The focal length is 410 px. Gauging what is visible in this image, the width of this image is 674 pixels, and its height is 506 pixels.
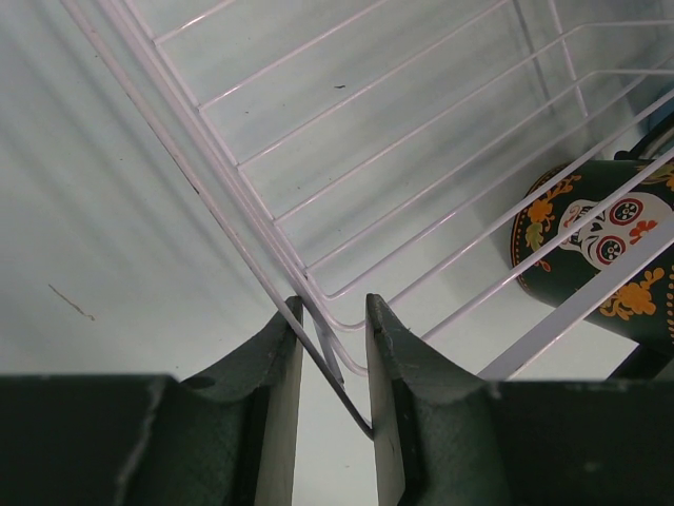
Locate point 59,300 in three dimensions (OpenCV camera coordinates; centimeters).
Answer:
(-12.8, 2.2, 18.9)

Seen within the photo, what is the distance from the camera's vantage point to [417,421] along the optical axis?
0.160ft

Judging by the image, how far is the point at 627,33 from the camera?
0.27 m

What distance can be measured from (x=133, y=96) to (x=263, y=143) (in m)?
0.06

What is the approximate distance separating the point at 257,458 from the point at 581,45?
30.9 cm

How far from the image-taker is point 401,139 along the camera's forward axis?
23.0cm

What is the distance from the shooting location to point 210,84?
0.19 meters

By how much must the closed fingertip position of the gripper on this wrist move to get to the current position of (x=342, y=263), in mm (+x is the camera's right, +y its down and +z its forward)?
(5, -12, 84)

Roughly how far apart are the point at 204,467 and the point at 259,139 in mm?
178

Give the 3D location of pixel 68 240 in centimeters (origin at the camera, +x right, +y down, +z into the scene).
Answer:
(-12.1, -0.6, 18.5)

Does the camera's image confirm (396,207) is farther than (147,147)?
Yes

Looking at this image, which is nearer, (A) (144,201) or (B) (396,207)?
(A) (144,201)

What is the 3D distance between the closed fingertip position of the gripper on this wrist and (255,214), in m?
0.08

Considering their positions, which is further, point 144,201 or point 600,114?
point 600,114

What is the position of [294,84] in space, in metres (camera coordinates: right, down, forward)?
(-0.022, -0.084, 0.205)

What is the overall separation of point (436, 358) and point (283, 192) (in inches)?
5.76

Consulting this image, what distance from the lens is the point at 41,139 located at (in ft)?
0.57

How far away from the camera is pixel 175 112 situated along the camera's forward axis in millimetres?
186

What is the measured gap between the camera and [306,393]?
24.1 centimetres

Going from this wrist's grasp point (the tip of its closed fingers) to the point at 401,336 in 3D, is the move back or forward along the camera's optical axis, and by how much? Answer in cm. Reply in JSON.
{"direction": "back", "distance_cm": 4.8}

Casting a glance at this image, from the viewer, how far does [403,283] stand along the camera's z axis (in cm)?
25.1

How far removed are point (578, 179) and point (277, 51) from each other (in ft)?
0.61

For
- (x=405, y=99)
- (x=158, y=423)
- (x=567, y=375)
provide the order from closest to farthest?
(x=158, y=423) < (x=405, y=99) < (x=567, y=375)

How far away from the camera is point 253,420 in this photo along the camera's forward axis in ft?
0.20

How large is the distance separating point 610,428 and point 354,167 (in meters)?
0.20

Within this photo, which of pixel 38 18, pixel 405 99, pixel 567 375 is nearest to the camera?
pixel 38 18

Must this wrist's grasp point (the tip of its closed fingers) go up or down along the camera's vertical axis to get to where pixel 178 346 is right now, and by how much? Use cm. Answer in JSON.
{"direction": "down", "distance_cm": 3.0}
